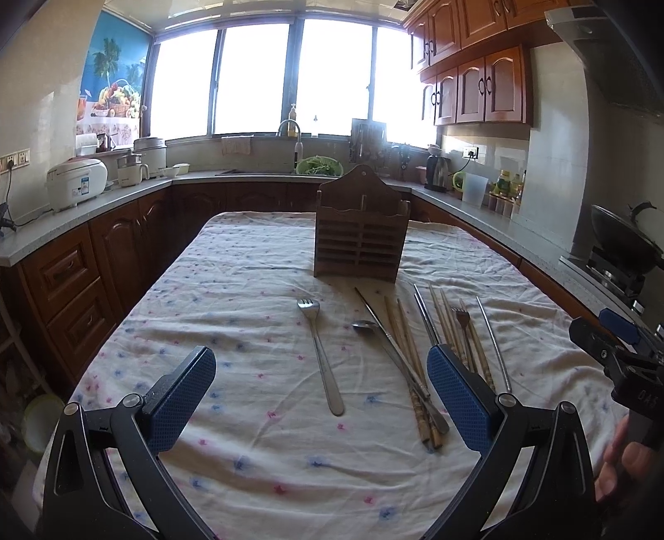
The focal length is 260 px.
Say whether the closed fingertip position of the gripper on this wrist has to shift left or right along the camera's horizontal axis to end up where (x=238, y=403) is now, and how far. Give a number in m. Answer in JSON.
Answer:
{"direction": "left", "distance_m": 0.071}

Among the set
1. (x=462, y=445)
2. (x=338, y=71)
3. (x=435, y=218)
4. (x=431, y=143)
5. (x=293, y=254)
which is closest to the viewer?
(x=462, y=445)

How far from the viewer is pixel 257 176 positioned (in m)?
1.287

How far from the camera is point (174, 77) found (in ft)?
4.885

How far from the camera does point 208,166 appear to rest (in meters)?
1.732

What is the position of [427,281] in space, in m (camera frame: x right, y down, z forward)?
(0.194, 0.017, 0.432)

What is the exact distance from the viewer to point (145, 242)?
1.079 meters

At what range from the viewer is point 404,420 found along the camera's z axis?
19.0 centimetres

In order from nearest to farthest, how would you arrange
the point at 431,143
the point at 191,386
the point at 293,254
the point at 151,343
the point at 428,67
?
the point at 191,386 < the point at 151,343 < the point at 293,254 < the point at 428,67 < the point at 431,143

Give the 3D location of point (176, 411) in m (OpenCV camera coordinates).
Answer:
(-0.048, 0.047, 0.068)

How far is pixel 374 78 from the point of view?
5.354ft

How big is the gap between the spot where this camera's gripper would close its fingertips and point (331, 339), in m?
0.161

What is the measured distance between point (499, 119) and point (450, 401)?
133.3cm

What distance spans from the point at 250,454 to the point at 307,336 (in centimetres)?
15.4

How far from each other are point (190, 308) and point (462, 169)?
1950mm

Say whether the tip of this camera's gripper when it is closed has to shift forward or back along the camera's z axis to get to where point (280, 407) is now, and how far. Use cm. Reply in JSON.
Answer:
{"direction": "forward", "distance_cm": 6.8}

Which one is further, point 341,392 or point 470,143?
point 470,143

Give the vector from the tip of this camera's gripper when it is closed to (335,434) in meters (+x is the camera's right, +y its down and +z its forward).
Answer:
(0.013, 0.096, 0.047)

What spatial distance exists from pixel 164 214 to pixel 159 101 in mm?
1360

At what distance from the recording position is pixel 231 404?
19.3 cm

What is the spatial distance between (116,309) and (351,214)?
42.47 inches

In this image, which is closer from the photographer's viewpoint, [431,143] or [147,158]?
[147,158]

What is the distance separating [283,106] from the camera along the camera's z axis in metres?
1.727

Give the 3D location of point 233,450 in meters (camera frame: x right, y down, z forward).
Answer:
(-0.065, 0.136, 0.154)

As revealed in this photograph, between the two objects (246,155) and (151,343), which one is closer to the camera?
(151,343)

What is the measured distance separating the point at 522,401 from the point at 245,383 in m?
0.296

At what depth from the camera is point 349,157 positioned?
1.617 m
